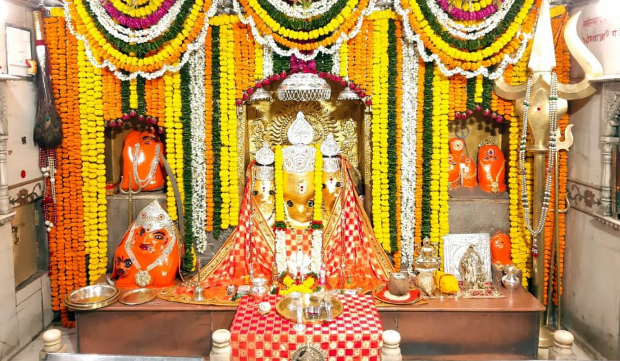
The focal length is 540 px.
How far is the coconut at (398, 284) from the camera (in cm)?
526.6
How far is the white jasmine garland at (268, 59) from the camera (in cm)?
562.1
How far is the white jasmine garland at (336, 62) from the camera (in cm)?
561.3
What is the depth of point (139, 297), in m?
5.293
